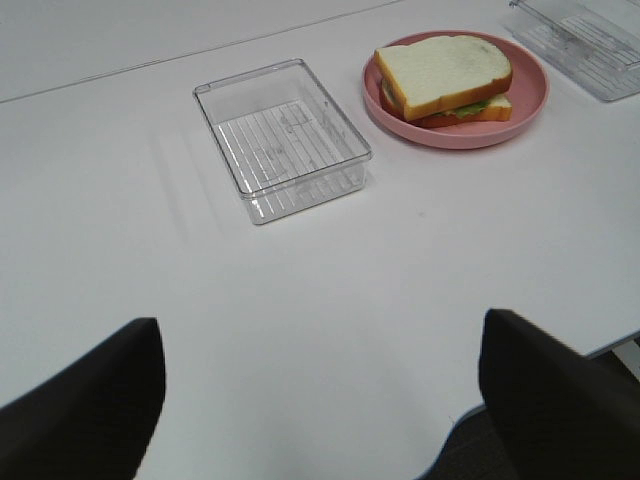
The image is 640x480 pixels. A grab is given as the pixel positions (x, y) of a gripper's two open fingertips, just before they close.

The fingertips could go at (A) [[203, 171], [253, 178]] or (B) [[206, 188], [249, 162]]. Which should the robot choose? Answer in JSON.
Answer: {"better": "B", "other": "off_balance"}

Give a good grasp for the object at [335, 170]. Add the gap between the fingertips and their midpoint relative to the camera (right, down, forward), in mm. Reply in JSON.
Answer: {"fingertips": [[301, 114], [342, 105]], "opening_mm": 49, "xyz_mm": [4, -123, 559]}

